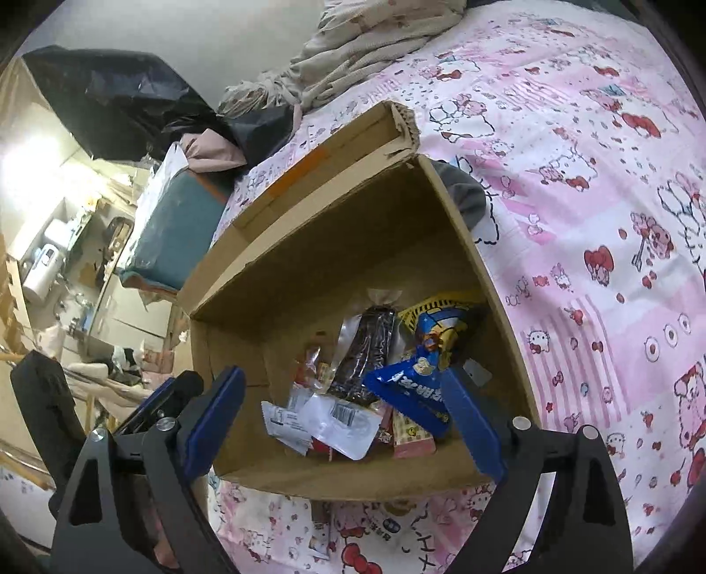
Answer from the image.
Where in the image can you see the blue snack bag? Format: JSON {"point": [411, 393]}
